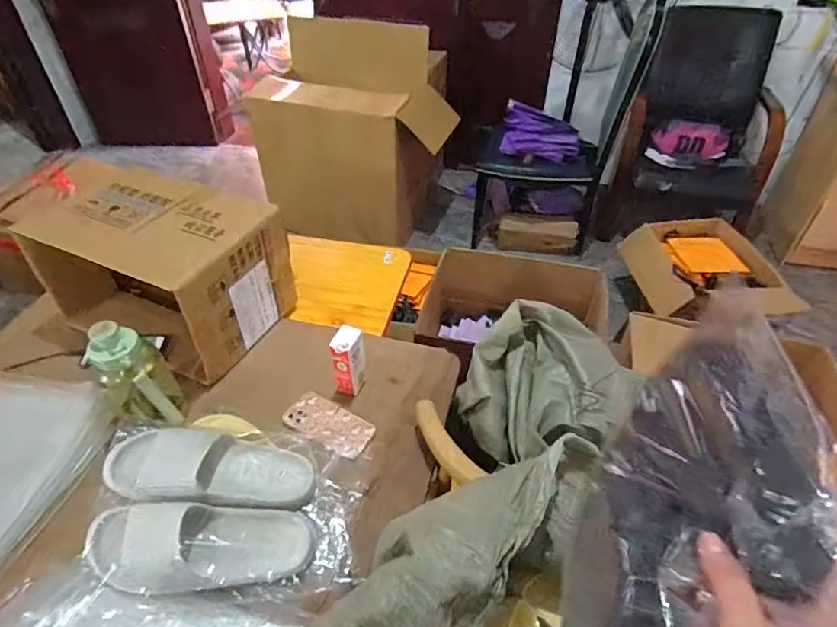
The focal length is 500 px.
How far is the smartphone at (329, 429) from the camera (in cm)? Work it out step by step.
Opposite edges: (292, 404), (367, 446)
Actual size across the line of sight ~ 15.3 cm
Apparent size = sqrt((367 - 292)**2 + (446 - 404)**2) = 86 px
Distance = focal length * actual size / apparent size = 500 * 15.3 / 86 = 89.0 cm
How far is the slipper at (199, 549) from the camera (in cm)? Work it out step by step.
Opposite edges: (83, 549), (314, 549)
Actual size across the line of sight ~ 31.2 cm
Apparent size = 314 - 83 = 231 px
Distance = focal length * actual size / apparent size = 500 * 31.2 / 231 = 67.5 cm
